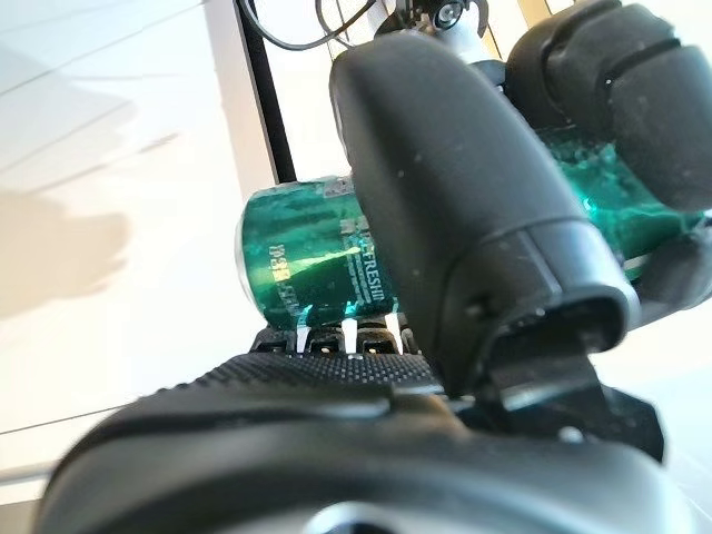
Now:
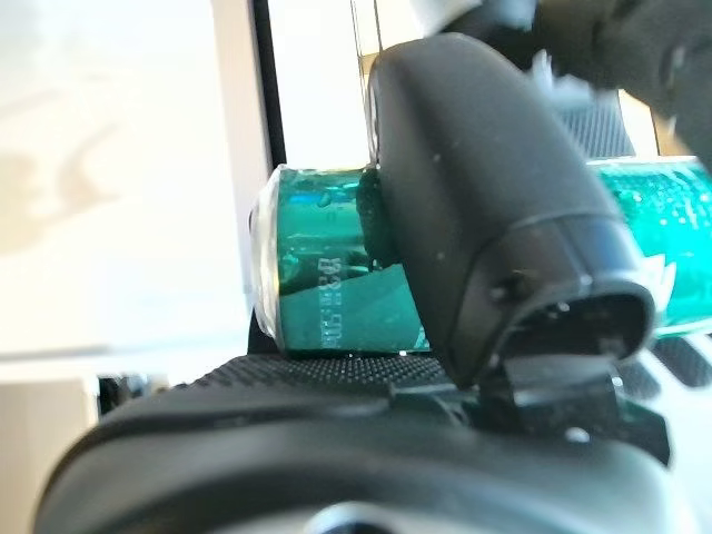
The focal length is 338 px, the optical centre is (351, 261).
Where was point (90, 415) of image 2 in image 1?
hidden
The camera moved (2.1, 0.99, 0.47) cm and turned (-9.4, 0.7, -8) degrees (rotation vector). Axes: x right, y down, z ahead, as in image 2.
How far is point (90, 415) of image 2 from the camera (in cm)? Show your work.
Match in image 1: hidden, so can't triangulate
Depth ≈ 37.0 cm
